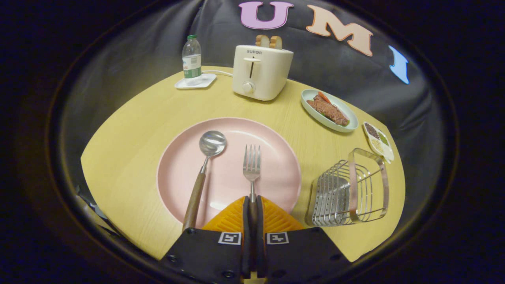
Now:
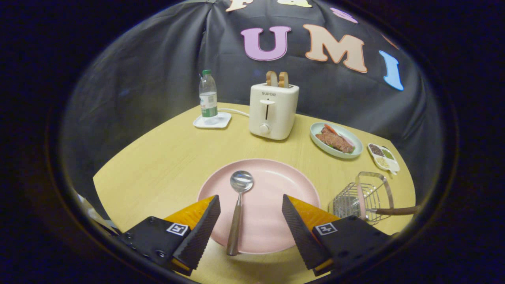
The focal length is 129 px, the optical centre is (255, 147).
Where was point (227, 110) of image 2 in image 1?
[213, 72]
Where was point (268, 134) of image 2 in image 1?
[251, 94]
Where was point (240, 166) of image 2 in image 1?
[213, 125]
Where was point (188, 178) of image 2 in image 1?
[159, 141]
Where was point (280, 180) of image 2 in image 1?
[258, 145]
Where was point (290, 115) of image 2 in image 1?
[278, 76]
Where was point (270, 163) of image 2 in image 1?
[248, 124]
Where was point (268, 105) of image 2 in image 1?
[253, 63]
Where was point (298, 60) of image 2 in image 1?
[297, 32]
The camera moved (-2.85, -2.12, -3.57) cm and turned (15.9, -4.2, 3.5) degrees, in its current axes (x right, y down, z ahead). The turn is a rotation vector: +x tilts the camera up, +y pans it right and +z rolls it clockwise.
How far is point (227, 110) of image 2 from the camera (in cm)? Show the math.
In image 1: (213, 72)
Lens distortion: too large to triangulate
Depth by eye ~ 58.9 cm
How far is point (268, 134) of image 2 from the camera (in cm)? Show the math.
In image 1: (251, 94)
Lens distortion: too large to triangulate
Depth by eye ~ 37.2 cm
